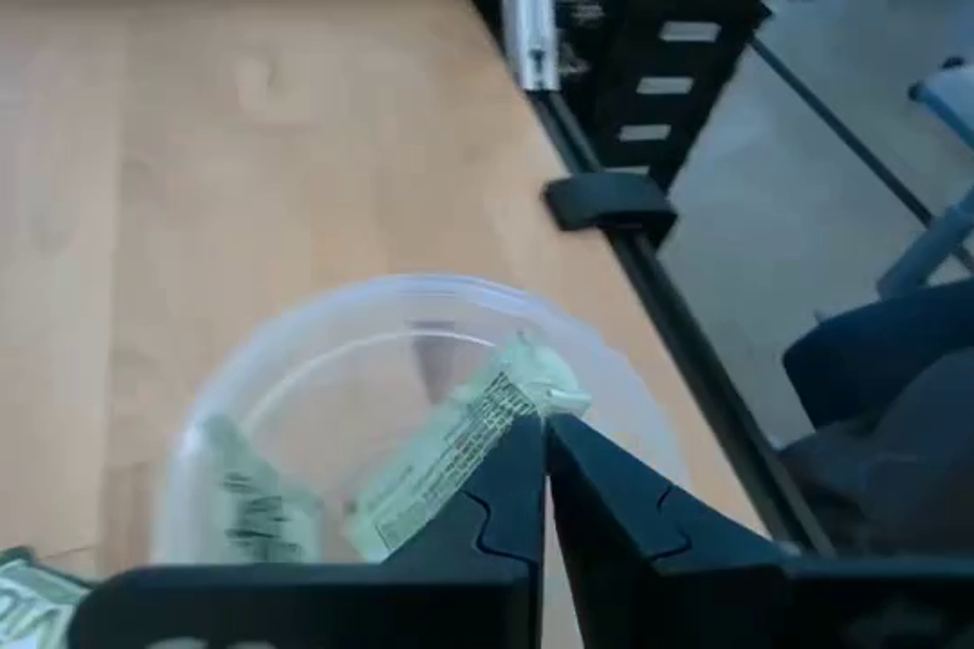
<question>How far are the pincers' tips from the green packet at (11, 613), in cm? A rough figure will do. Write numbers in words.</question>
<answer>thirteen centimetres</answer>
